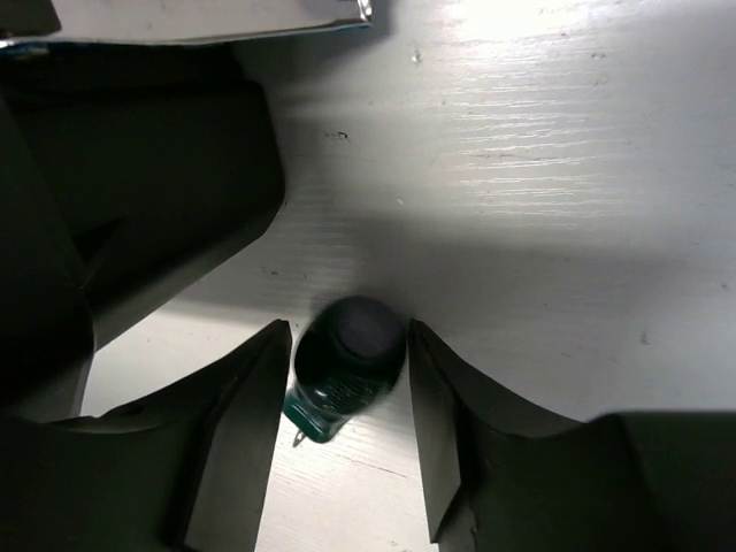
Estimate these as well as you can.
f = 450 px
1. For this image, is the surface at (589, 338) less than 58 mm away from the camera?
no
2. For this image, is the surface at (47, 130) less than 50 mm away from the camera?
no
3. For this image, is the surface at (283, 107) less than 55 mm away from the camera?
no
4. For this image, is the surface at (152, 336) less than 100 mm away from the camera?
no
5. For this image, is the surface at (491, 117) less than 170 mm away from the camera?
yes
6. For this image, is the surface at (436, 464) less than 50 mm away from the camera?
no
